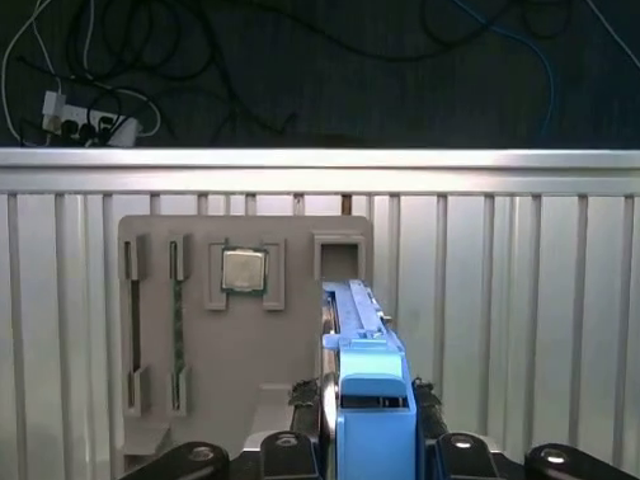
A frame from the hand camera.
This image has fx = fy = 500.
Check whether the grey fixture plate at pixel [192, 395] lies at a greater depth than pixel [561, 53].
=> no
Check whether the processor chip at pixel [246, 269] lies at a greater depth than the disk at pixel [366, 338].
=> yes
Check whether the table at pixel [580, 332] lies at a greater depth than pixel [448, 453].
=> yes
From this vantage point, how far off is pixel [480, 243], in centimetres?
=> The depth is 42.0 cm.
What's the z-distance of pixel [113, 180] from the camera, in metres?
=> Approximately 0.413 m.
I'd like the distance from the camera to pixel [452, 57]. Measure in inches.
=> It's roughly 47.2 in from the lens.
